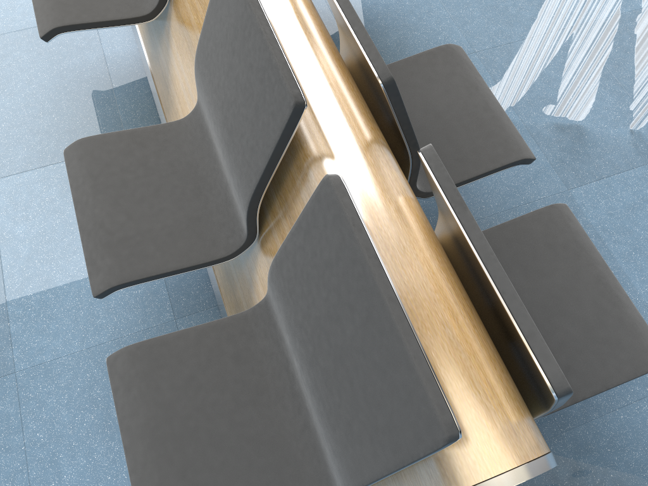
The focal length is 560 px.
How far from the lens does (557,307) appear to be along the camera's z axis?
4.69ft

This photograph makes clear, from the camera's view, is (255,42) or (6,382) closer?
(255,42)

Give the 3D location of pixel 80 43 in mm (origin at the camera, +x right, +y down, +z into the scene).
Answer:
(-1014, -829, 2338)

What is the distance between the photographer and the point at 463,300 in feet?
3.38

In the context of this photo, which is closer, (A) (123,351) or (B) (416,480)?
(B) (416,480)

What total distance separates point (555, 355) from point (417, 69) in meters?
0.97

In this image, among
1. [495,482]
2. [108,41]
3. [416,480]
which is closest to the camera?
[495,482]

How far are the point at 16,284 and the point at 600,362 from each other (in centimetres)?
175

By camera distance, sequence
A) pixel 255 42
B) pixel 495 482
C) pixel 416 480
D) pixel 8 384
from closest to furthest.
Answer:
pixel 495 482 < pixel 416 480 < pixel 255 42 < pixel 8 384

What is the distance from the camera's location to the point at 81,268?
6.12 ft

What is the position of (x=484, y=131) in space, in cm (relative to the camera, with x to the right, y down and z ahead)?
(48, -33, 167)

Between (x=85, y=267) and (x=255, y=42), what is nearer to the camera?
(x=255, y=42)

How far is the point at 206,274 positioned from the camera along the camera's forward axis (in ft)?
6.14

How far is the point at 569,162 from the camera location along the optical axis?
2.14 meters

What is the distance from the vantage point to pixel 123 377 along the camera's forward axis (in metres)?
1.30

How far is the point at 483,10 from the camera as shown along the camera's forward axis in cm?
252

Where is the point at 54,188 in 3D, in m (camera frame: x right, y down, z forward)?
(-0.96, -0.19, 2.01)

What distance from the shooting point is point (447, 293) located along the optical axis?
1.02 meters

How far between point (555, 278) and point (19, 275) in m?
1.65

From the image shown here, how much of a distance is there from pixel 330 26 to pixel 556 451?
1.86 metres

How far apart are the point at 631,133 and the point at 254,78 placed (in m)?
1.70

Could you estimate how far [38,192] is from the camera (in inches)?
78.6

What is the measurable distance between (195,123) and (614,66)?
1813 millimetres
